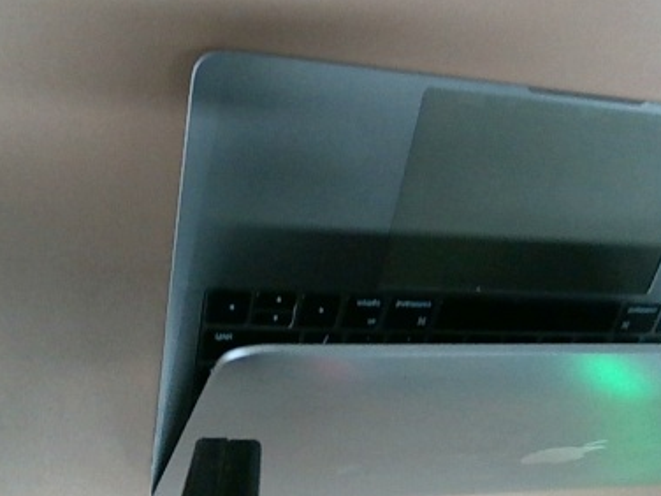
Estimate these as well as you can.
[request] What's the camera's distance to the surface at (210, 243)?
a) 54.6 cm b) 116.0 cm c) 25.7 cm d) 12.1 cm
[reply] c)
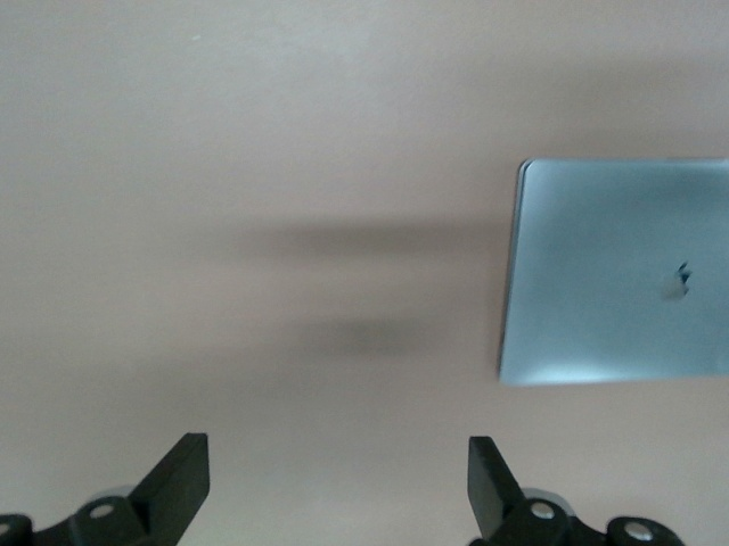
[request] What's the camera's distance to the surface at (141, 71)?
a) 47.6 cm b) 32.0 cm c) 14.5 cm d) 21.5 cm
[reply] b)
